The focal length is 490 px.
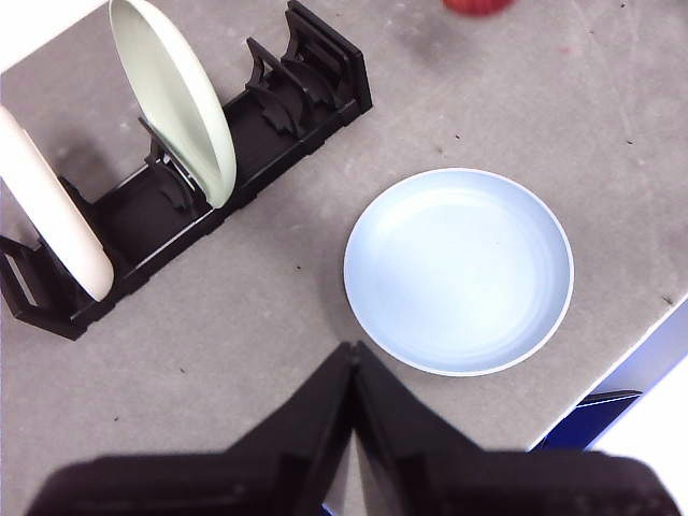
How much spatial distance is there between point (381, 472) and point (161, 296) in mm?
461

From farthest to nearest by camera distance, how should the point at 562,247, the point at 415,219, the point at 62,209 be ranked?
the point at 415,219
the point at 562,247
the point at 62,209

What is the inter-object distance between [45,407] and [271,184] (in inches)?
12.25

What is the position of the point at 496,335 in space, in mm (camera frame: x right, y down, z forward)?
(124, 66, 420)

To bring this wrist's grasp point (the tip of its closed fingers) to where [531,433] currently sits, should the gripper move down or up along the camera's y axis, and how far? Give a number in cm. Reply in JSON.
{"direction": "down", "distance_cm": 11.0}

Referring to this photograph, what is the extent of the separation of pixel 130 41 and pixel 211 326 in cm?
28.5

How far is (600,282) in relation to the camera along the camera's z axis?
0.430 metres

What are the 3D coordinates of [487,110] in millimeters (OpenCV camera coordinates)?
(144, -159, 521)

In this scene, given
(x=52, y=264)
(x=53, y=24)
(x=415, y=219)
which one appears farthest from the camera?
(x=53, y=24)

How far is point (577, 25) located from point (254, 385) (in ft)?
1.696

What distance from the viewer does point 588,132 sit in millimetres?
491

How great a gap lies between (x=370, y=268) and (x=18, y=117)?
523 mm

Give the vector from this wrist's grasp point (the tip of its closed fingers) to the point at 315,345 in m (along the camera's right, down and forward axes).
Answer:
(-0.035, 0.051, 0.329)

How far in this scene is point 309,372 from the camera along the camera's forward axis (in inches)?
17.45

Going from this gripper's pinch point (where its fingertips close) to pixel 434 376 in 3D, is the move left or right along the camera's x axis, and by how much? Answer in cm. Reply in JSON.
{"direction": "right", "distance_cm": 7.1}

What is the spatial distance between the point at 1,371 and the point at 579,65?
680mm

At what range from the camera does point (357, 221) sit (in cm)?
47.2

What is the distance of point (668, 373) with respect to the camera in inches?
15.68

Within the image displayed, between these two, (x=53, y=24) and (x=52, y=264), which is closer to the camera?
(x=52, y=264)

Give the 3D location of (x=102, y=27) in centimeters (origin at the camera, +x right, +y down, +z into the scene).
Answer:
(-34.7, -32.3, 68.3)

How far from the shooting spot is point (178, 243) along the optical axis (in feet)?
1.656

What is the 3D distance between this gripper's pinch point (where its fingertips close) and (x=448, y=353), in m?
0.312

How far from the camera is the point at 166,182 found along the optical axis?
0.529 metres

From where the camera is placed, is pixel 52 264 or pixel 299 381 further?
pixel 52 264

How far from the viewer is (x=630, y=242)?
1.444 ft

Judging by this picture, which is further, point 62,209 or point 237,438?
point 237,438

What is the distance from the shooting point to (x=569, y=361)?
409 millimetres
